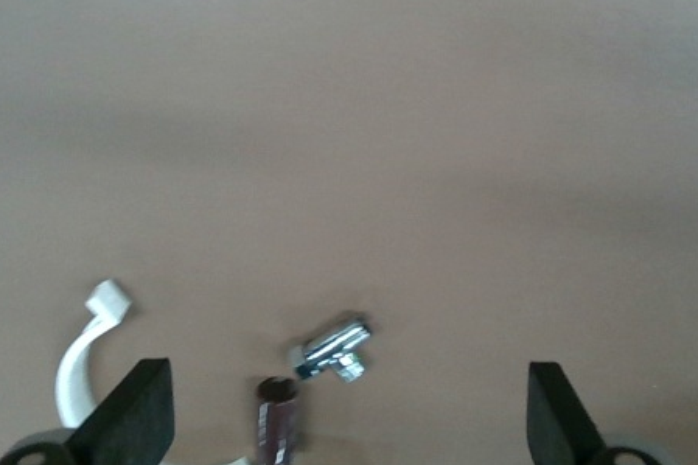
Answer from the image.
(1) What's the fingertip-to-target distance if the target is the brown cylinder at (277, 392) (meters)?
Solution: Close to 0.292 m.
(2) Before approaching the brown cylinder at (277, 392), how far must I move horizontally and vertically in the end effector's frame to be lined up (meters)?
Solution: You'd move 0.069 m to the left and 0.122 m down.
